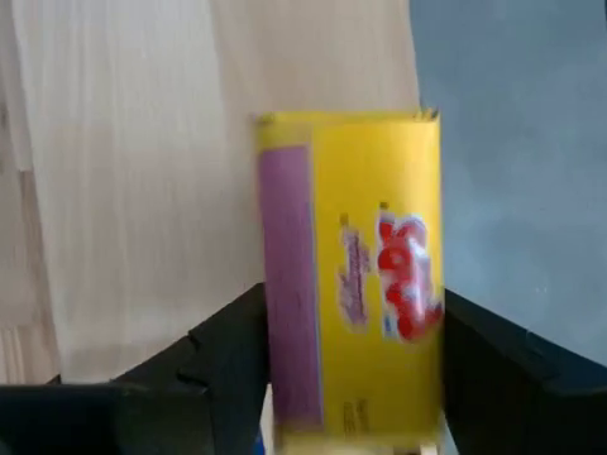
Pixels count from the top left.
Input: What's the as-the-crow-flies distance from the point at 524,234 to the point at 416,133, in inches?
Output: Around 58.0 in, point to point.
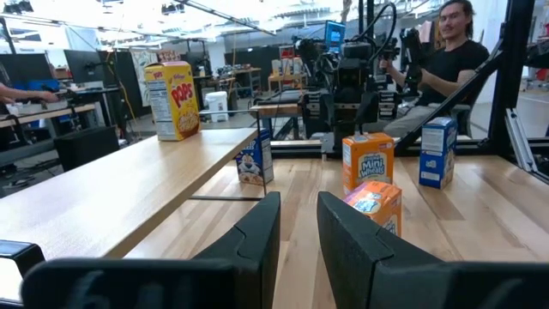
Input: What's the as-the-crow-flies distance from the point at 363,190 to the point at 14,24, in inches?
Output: Around 196.6 in, point to point.
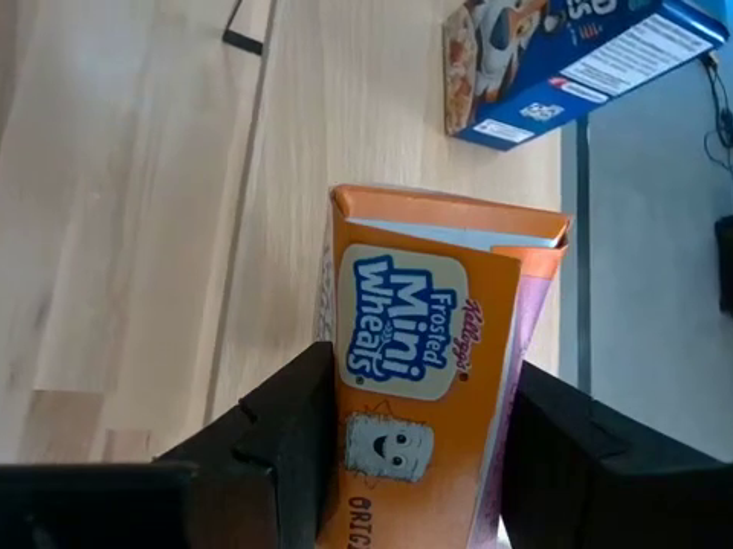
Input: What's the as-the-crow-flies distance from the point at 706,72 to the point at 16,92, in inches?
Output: Around 125.6 in, point to point.
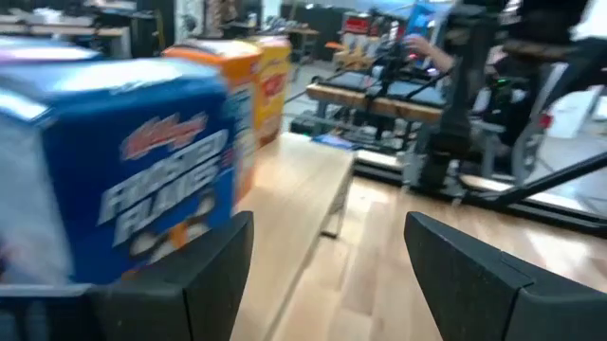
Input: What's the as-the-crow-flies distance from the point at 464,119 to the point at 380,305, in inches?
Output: Around 15.6 in, point to point.
